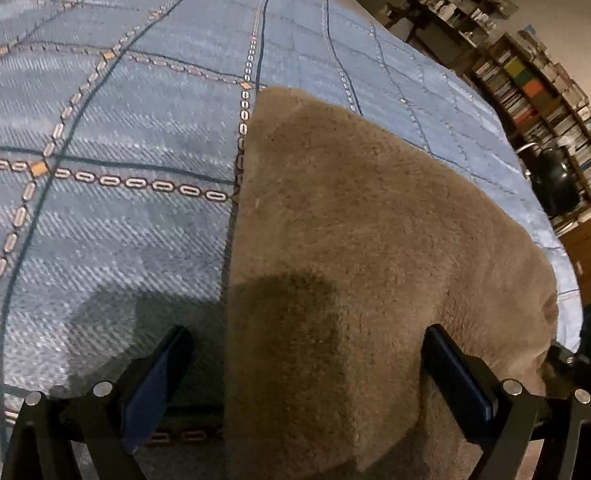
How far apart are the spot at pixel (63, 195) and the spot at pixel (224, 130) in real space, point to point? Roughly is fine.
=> about 12cm
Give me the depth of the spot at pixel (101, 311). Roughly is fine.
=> about 10cm
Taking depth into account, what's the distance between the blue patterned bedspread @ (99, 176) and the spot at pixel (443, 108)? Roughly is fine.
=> about 64cm
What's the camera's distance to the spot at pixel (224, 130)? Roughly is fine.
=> about 19cm
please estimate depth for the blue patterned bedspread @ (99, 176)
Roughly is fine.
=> about 13cm
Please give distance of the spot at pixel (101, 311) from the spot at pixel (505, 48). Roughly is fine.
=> about 312cm
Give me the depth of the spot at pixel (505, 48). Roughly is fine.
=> about 165cm
